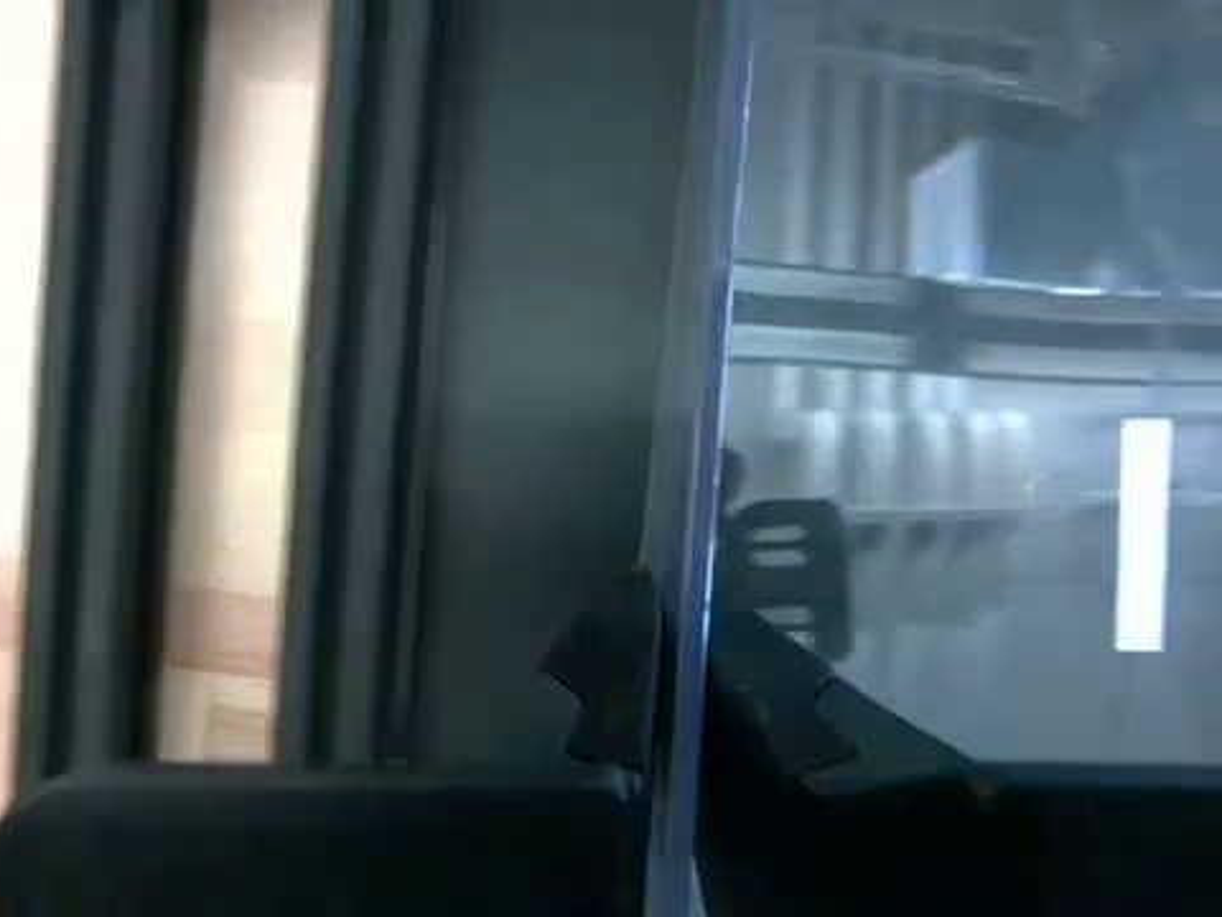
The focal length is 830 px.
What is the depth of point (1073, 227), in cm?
16.1
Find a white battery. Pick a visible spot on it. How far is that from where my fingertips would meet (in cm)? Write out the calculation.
Where the fingertips would meet: at (653, 612), depth ≈ 11.0 cm
White battery: at (1144, 536), depth ≈ 16.1 cm
Ahead = object depth - fingertip depth = 16.1 - 11.0 = 5.1 cm
Right of the fingertips ≈ 10.1 cm
Down from the fingertips ≈ -0.6 cm
Straight-line distance = sqrt(ahead^2 + right^2 + down^2) = sqrt(5.1^2 + 10.1^2 + (-0.6)^2) = 11.3 cm
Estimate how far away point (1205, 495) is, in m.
0.161
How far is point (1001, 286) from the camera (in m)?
0.160
